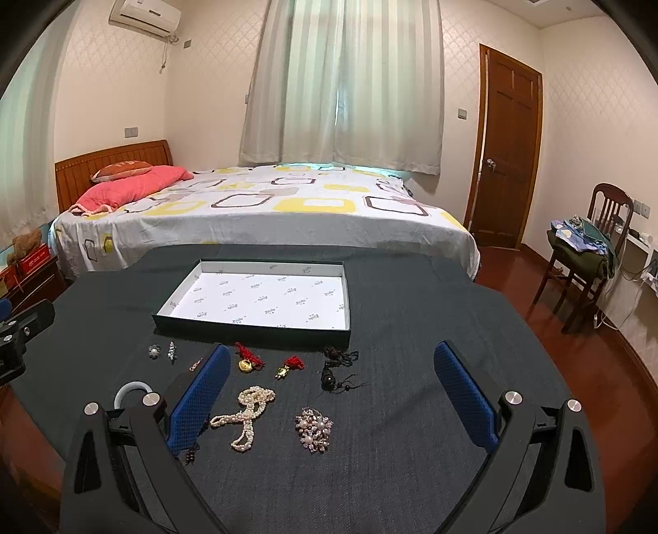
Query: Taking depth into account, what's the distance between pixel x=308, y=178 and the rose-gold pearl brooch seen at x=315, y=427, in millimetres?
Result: 1314 mm
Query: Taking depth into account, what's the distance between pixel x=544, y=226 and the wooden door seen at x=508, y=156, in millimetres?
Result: 778 mm
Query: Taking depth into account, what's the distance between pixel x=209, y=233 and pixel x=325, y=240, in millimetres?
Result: 372 mm
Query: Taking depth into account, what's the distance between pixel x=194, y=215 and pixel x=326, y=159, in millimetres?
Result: 1410 mm
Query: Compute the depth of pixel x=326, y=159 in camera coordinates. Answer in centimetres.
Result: 186.7 cm
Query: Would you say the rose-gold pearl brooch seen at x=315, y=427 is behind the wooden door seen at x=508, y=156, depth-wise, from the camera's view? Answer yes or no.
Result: No
